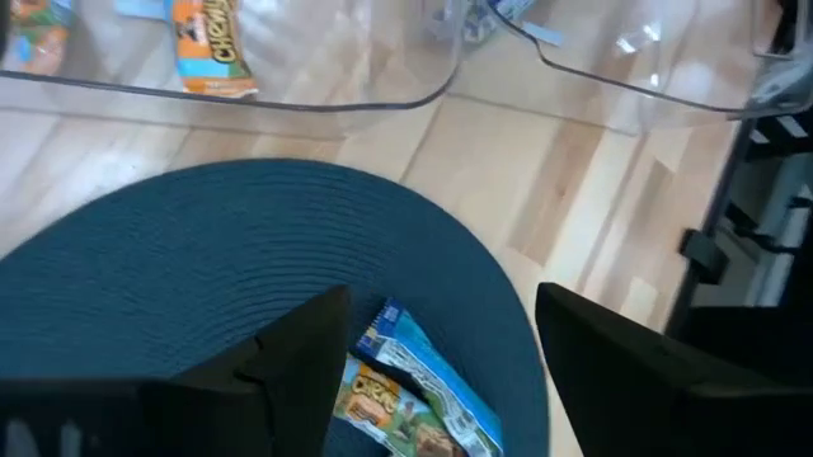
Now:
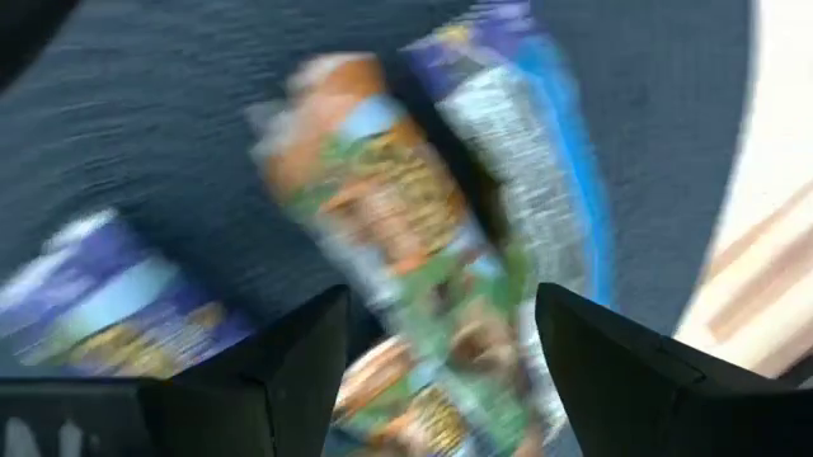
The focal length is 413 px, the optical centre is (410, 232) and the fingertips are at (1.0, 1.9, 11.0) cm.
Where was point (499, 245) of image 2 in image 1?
[421, 397]
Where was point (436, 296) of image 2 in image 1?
[401, 432]
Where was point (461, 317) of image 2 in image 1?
[418, 435]
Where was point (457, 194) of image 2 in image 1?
[394, 384]
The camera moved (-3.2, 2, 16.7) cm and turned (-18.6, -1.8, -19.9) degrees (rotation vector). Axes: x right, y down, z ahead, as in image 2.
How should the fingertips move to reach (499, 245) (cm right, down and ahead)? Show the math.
In image 1: (421, 397)
Lens distortion: small
Without the rotation = (421, 397) rotated by (18.6, 1.8, 19.9) degrees = (402, 254)
Shift in x = 402 - 499 = -97 px
Pixels from centre = 402 - 410 = -8 px
Depth = (focal length · move right - pixels from centre · move ahead) / shift = (413 · (-3.2) - (-8) · 16.7) / (-97) = (-1321.6 - (-133.6)) / (-97) = -1188 / (-97) = 12.2 cm
Right of the camera = (x - centre x) · depth / focal length = (499 - 410) · 12.2 / 413 = 2.6 cm
Down from the camera = (y - centre y) · depth / focal length = (245 - 232) · 12.2 / 413 = 0.4 cm
Offset = (right, down, depth) - fingertips = (2.6, 0.4, 12.2) - (1.0, 1.9, 11.0) = (1.6, -1.5, 1.2) cm
Between the fingers? no
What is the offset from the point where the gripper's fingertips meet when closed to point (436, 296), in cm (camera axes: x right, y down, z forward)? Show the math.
In image 1: (401, 432)
Lens distortion: small
Without the rotation = (401, 432) rotated by (18.6, 1.8, 19.9) degrees = (375, 276)
Shift in x = 375 - 436 = -61 px
Pixels from centre = 375 - 410 = -35 px
Depth = (focal length · move right - pixels from centre · move ahead) / shift = (413 · (-3.2) - (-35) · 16.7) / (-61) = (-1321.6 - (-584.5)) / (-61) = -737.1 / (-61) = 12.1 cm
Right of the camera = (x - centre x) · depth / focal length = (436 - 410) · 12.1 / 413 = 0.8 cm
Down from the camera = (y - centre y) · depth / focal length = (296 - 232) · 12.1 / 413 = 1.9 cm
Offset = (right, down, depth) - fingertips = (0.8, 1.9, 12.1) - (1.0, 1.9, 11.0) = (-0.2, 0.0, 1.1) cm
Between the fingers? maybe
